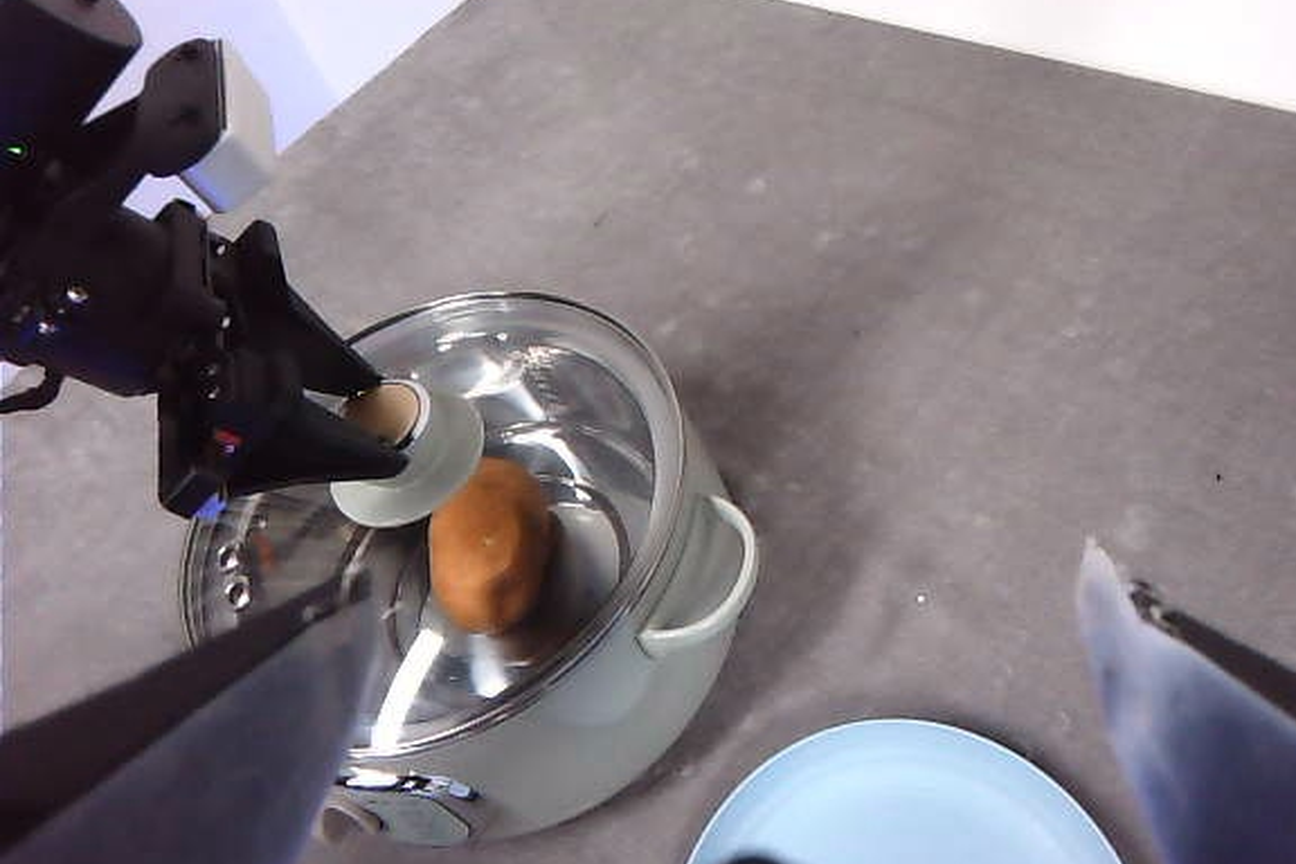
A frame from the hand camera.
the orange-brown potato max extent ... 8.8 cm
